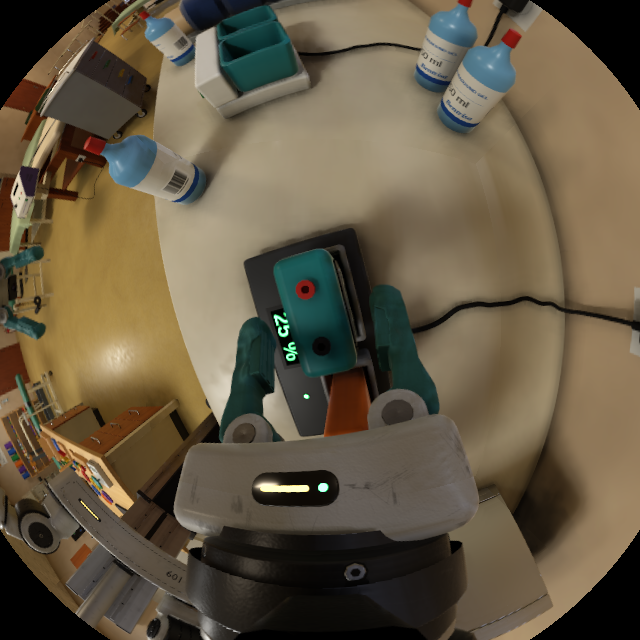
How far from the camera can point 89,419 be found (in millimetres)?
1498

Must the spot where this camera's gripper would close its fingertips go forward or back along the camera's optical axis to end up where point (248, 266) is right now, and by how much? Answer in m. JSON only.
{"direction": "forward", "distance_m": 0.102}

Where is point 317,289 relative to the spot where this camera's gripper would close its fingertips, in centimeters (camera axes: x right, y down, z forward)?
(-0.1, -1.4, -1.6)

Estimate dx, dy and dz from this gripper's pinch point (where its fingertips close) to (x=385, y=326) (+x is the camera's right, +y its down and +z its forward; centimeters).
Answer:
(2.7, 0.3, -3.1)

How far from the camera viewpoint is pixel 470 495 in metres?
0.03

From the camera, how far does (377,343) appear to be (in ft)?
0.28

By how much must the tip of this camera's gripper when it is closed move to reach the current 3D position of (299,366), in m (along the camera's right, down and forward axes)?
(-0.021, 0.050, 0.116)

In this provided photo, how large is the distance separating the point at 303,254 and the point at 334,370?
59mm

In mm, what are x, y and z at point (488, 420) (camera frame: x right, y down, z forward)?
(248, 148, 253)

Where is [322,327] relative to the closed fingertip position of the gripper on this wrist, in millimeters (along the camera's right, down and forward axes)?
(1, 4, -13)

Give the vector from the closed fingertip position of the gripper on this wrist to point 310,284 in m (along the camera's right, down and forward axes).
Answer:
(-0.004, -0.015, -0.019)

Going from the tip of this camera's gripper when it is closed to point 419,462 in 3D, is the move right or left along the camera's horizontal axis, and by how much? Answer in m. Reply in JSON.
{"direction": "right", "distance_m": 0.019}

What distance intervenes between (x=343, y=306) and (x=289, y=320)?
27 millimetres

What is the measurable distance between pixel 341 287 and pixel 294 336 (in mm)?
34

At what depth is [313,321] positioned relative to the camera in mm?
110

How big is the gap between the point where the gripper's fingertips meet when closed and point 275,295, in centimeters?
11.6

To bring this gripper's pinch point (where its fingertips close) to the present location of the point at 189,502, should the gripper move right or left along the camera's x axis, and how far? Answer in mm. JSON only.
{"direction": "left", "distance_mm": 32}

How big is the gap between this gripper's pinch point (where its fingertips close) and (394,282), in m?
0.14

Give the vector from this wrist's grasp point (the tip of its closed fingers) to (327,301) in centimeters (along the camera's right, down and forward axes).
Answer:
(0.4, -0.8, -1.6)

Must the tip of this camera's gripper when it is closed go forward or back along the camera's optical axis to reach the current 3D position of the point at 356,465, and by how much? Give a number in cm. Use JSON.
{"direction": "back", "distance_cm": 8.4}
